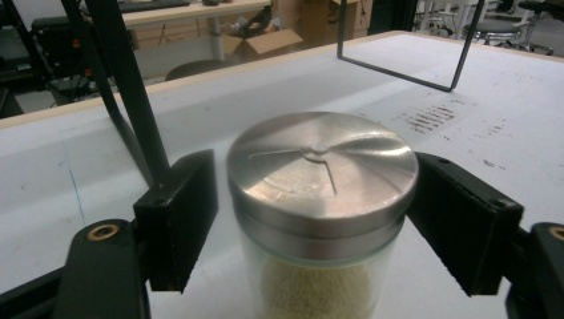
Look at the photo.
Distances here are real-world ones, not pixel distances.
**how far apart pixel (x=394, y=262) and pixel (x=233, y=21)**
Approx. 258.5 cm

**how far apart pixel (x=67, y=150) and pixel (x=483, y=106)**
Approx. 43.9 cm

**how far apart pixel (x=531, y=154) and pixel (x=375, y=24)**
Approx. 339.9 cm

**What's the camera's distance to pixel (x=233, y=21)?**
Approx. 239.7 cm

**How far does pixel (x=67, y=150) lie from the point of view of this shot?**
Approx. 26.8 cm

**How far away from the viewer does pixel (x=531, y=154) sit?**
Approx. 24.8 cm

